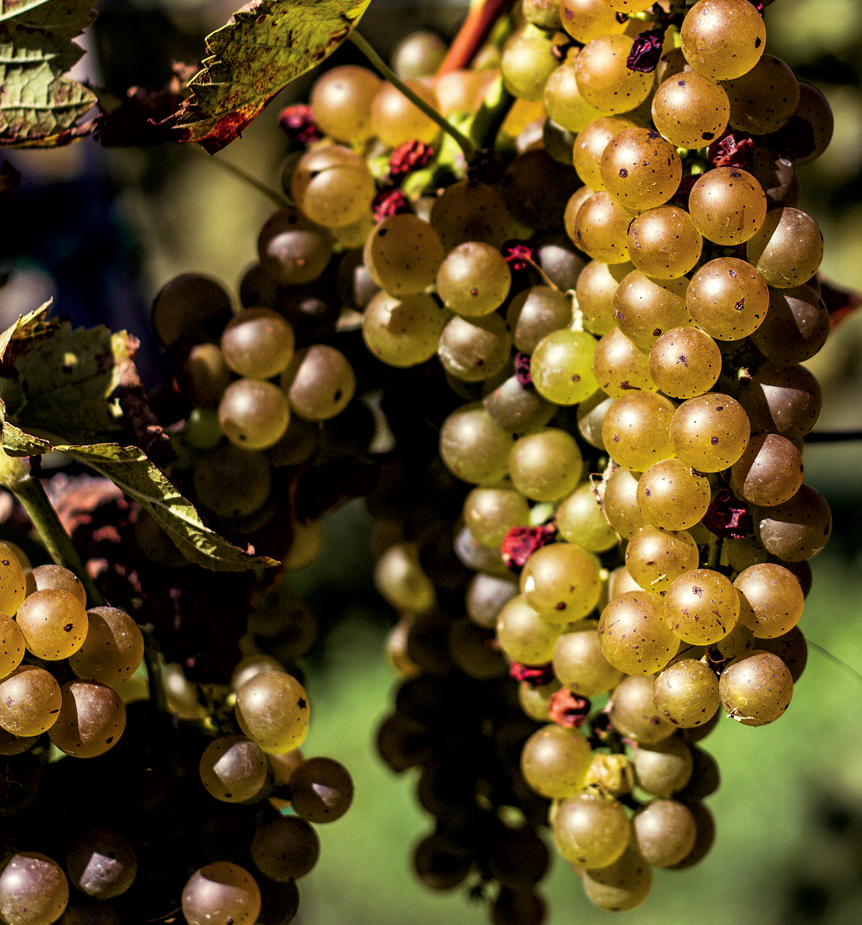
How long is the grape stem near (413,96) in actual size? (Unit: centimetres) About 3.4 centimetres, I think.
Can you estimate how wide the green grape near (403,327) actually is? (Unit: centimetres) Looks like 1.3 centimetres.
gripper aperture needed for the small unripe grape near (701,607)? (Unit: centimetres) Close to 1.3 centimetres.
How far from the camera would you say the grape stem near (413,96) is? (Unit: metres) 0.282 metres, roughly.
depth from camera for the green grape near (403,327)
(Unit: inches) Close to 10.9 inches.
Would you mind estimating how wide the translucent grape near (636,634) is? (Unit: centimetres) Approximately 1.4 centimetres.
